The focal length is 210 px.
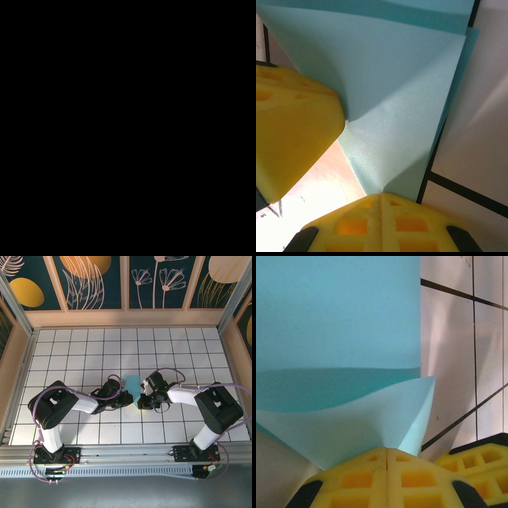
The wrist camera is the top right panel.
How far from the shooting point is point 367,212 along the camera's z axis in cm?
7.3

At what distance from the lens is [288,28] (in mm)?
85

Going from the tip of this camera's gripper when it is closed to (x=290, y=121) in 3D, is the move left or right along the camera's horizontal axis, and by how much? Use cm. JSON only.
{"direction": "left", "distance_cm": 2.8}

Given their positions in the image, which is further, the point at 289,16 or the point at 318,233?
the point at 289,16

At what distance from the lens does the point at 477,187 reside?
68 mm

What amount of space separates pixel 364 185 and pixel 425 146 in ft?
0.13

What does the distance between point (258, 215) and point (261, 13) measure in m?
0.18

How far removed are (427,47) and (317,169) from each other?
0.09m

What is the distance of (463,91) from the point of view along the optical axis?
0.06m

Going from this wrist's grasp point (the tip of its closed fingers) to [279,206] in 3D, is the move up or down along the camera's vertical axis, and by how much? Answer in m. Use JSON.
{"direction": "down", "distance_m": 0.028}

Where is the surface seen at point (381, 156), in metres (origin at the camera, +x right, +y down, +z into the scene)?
(0.000, 0.012, 0.084)

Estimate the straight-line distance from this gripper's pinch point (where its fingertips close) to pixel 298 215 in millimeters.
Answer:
85

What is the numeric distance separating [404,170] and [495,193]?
0.03 m

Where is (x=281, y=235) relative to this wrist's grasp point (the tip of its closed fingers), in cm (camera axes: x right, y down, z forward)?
(-8.5, 5.8, 8.0)

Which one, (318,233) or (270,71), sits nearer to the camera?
(318,233)

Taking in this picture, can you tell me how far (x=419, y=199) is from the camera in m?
0.08

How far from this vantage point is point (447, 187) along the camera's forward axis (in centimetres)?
7.4

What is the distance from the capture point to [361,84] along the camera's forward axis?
3.03 inches

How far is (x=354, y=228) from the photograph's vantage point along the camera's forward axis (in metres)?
0.07

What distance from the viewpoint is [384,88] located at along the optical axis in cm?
7.3

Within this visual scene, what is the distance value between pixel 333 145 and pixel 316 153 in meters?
0.03

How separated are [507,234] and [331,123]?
0.229ft

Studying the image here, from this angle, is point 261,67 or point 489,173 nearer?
point 489,173

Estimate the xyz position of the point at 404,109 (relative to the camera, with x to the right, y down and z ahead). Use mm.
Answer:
(8, -6, 72)

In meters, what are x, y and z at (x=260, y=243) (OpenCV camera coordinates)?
(-0.130, 0.125, 0.213)
